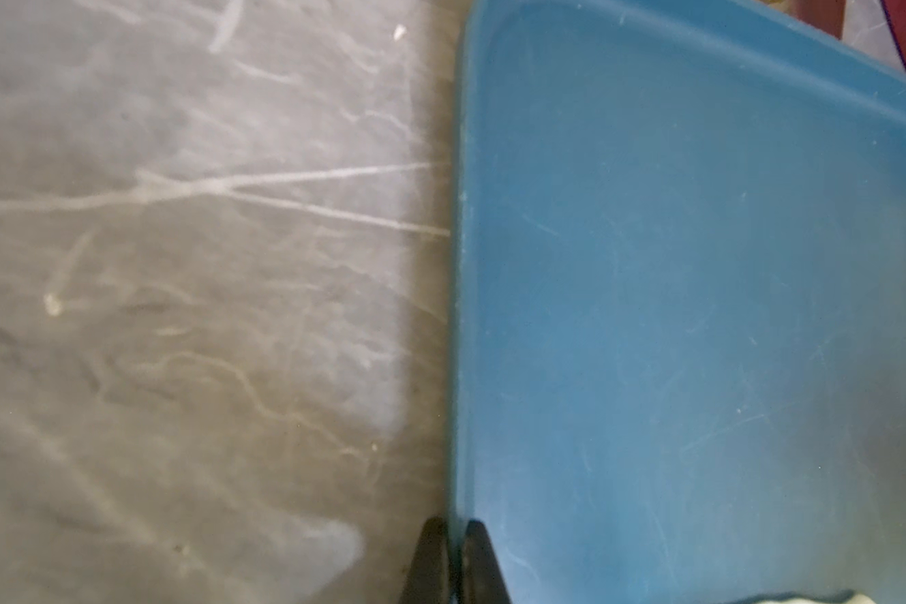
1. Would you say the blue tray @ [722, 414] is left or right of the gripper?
right
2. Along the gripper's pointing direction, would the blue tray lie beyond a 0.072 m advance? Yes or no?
no
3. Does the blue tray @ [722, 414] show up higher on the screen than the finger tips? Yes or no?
yes
